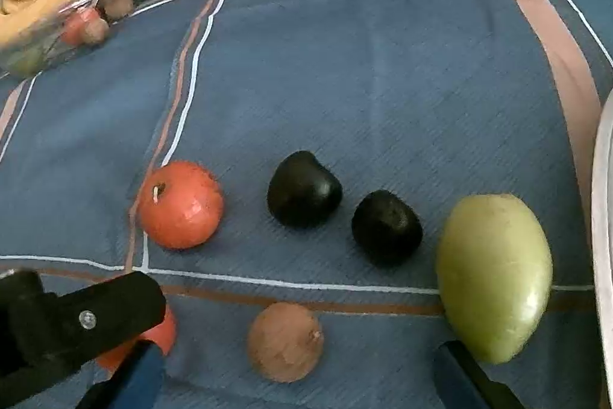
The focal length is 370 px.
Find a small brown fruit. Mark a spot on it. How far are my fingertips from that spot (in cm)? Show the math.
Where the fingertips would meet: pixel (299, 345), depth ≈ 12.9 cm
Small brown fruit: pixel (286, 342), depth ≈ 11.1 cm
Ahead = object depth - fingertip depth = 11.1 - 12.9 = -1.8 cm
Right of the fingertips ≈ -0.4 cm
Down from the fingertips ≈ -0.6 cm
Straight-line distance = sqrt(ahead^2 + right^2 + down^2) = sqrt((-1.8)^2 + (-0.4)^2 + (-0.6)^2) = 1.9 cm
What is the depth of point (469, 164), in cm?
13.3
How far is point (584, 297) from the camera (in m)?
0.106
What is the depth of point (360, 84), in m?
0.158
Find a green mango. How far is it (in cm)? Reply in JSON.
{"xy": [494, 276], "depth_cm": 9.2}
